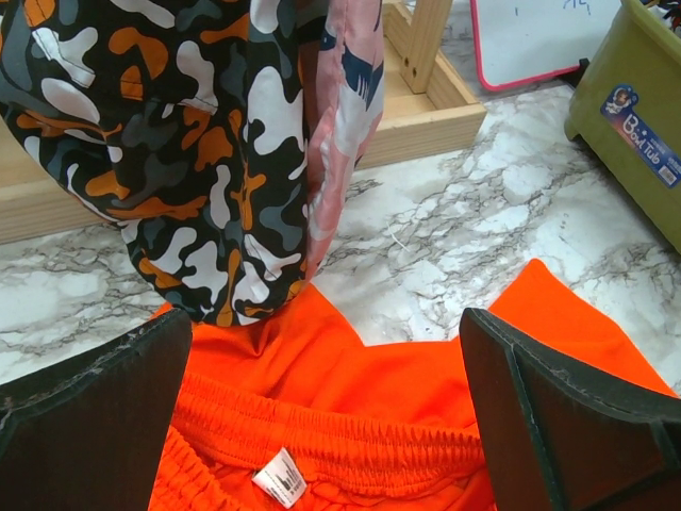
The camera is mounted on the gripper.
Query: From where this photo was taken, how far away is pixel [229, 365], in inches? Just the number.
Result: 14.1
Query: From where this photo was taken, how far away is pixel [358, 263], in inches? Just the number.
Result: 17.2
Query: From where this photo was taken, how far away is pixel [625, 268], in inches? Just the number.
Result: 18.5
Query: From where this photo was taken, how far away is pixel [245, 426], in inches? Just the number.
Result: 12.4
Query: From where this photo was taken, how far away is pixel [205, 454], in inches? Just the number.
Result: 12.3
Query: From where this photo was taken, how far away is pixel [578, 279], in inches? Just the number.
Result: 17.9
